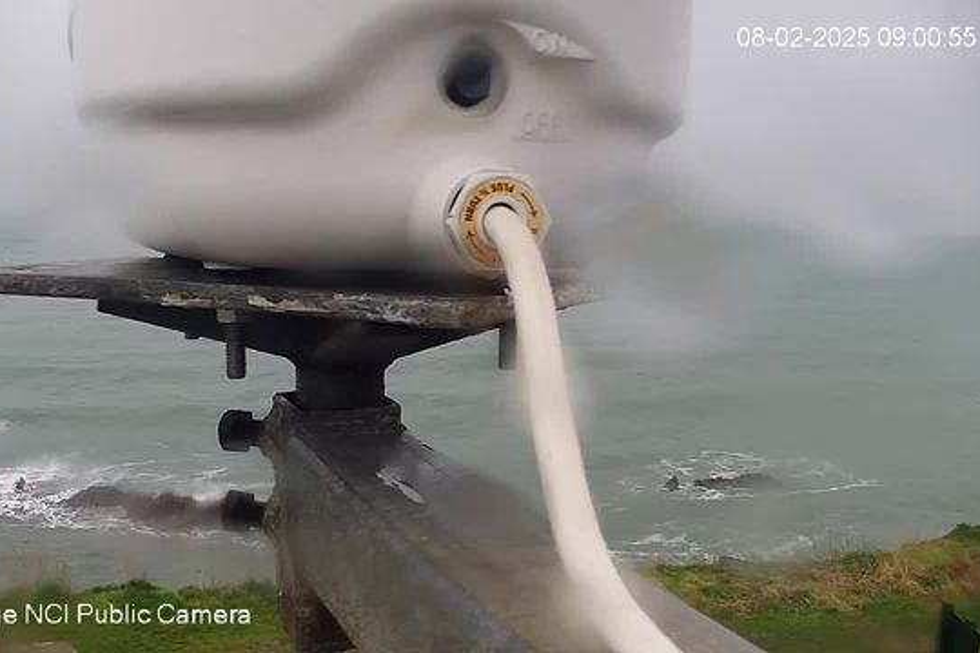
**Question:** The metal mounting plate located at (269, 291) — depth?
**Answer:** 660 mm.

